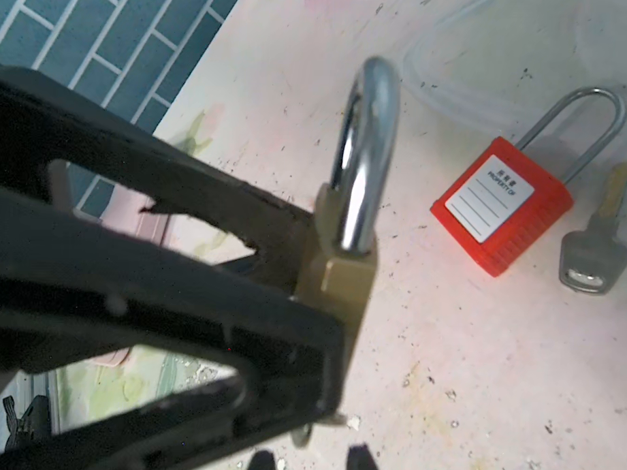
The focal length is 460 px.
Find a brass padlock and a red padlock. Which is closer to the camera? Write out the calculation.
Brass padlock: pixel (362, 157), depth ~ 6.6 cm
Red padlock: pixel (507, 199), depth ~ 19.8 cm
Compare the depths: 6.6 < 19.8
Answer: brass padlock
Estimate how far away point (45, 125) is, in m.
0.093
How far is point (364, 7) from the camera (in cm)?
35.7
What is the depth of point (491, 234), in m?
0.197
